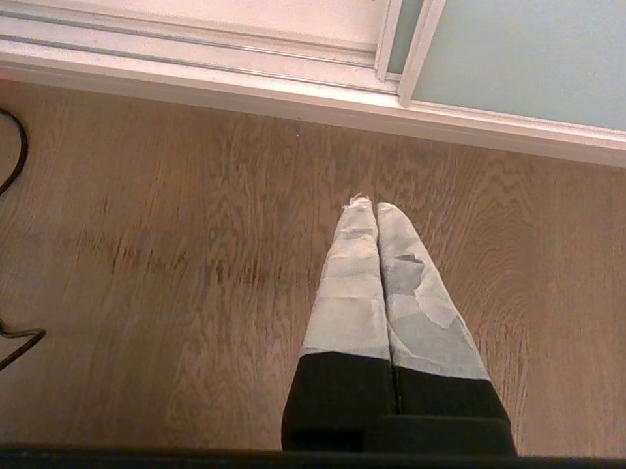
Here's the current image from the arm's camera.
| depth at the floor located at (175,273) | 66.0 cm. |
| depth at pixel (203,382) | 62.3 cm. |
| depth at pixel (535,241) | 65.6 cm. |
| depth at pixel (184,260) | 66.4 cm. |
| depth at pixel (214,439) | 60.5 cm. |
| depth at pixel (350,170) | 69.0 cm. |
